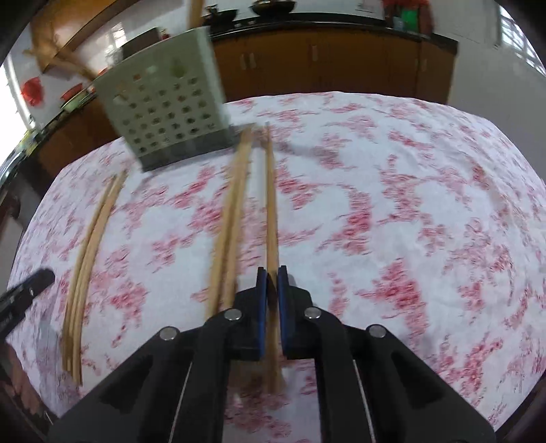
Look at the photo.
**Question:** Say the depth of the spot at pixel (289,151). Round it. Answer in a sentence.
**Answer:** The estimated depth of the spot at pixel (289,151) from the camera is 8 in.

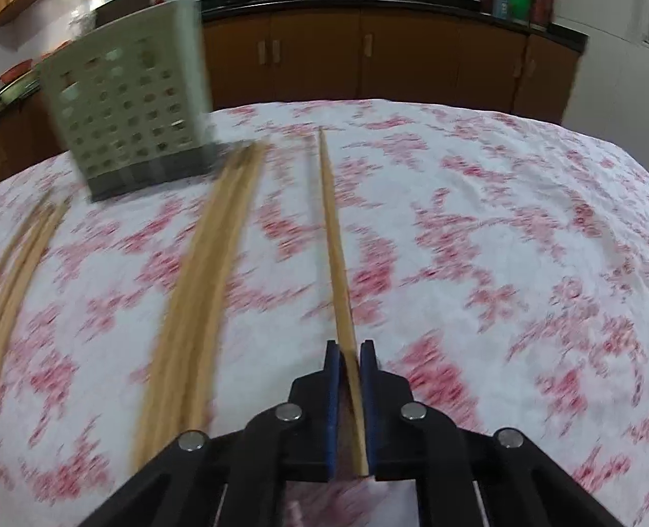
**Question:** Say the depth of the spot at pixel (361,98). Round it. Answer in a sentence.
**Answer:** The estimated depth of the spot at pixel (361,98) from the camera is 50 in.

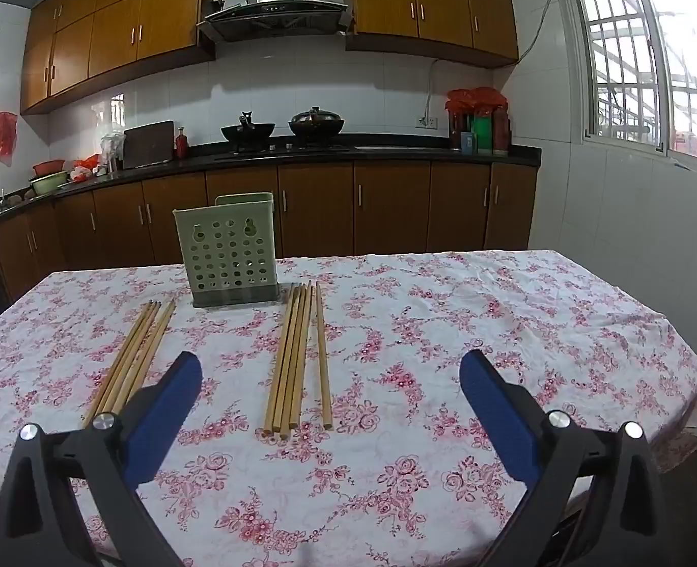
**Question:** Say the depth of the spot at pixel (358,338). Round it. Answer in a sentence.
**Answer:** The estimated depth of the spot at pixel (358,338) from the camera is 14 in.

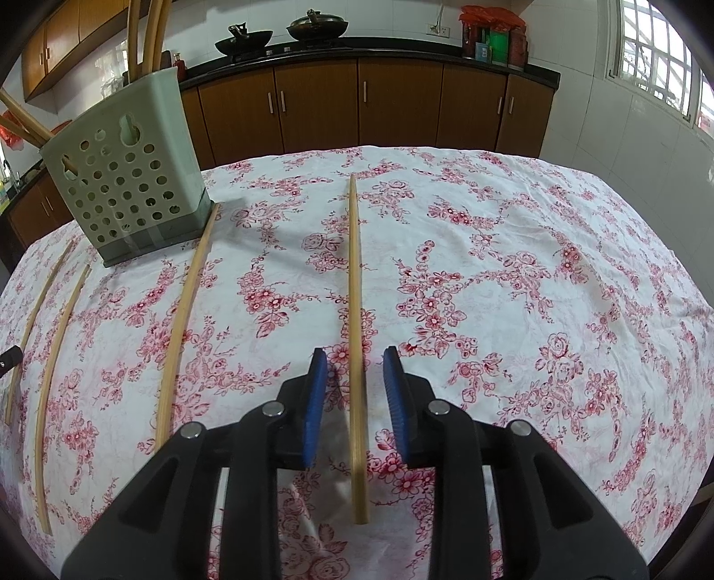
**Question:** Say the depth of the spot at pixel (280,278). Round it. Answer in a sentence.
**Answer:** The estimated depth of the spot at pixel (280,278) from the camera is 7 in.

